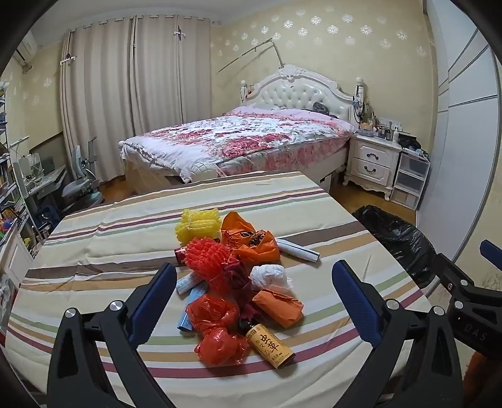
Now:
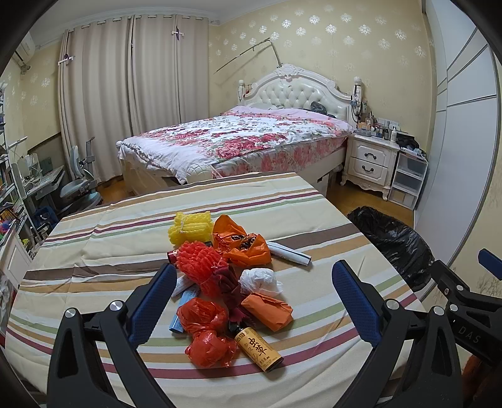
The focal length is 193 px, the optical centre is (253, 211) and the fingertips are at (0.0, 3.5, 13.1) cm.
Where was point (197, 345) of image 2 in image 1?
[207, 342]
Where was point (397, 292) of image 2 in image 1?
[398, 292]
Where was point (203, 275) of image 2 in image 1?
[213, 271]
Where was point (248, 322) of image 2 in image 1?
[259, 319]
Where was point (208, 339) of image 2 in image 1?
[220, 336]
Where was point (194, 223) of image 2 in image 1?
[202, 220]
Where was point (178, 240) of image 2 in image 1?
[185, 238]
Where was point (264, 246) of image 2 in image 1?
[273, 243]
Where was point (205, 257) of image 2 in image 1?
[215, 253]
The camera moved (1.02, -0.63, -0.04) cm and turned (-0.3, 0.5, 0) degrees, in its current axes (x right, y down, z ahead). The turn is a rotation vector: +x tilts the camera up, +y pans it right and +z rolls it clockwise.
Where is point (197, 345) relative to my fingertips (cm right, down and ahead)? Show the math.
In image 1: (207, 342)
Lens distortion: too large to triangulate
Depth ≈ 14.6 cm
Right of the camera ≈ -5.4 cm
Down from the camera ≈ 12.8 cm
Offset = (right, down, depth) - fingertips = (-5.4, 12.8, 14.6) - (0.0, 3.5, 13.1) = (-5.4, 9.3, 1.5) cm
Would closing now pinch that exact spot? no
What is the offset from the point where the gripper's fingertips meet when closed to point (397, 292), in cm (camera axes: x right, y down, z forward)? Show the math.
In image 1: (398, 292)
Lens distortion: too large to triangulate
Depth ≈ 19.8 cm
Right of the camera ≈ 20.5 cm
Down from the camera ≈ 11.6 cm
Offset = (right, down, depth) - fingertips = (20.5, 11.6, 19.8) - (0.0, 3.5, 13.1) = (20.5, 8.1, 6.7) cm
Would closing now pinch that exact spot? no
